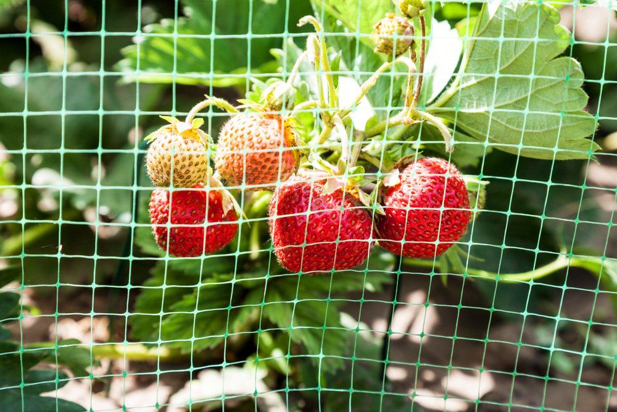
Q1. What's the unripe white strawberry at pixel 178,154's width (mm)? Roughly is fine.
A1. 22 millimetres.

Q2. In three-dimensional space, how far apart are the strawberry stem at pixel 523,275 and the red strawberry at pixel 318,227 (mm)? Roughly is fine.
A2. 142 millimetres.

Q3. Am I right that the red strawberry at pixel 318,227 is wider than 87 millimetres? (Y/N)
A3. N.

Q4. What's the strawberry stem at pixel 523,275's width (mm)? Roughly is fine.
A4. 3 millimetres.

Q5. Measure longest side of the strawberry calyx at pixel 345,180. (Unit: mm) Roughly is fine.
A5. 31 millimetres.

